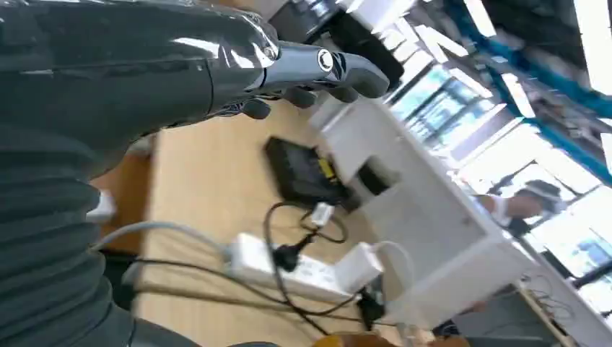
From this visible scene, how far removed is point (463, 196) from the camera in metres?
0.51
